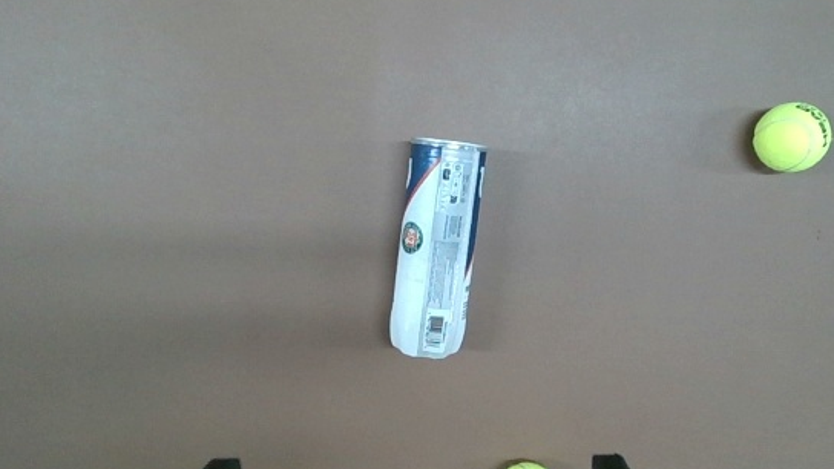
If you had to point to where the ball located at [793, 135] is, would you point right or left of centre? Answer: Right
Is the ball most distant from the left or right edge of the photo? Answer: Left
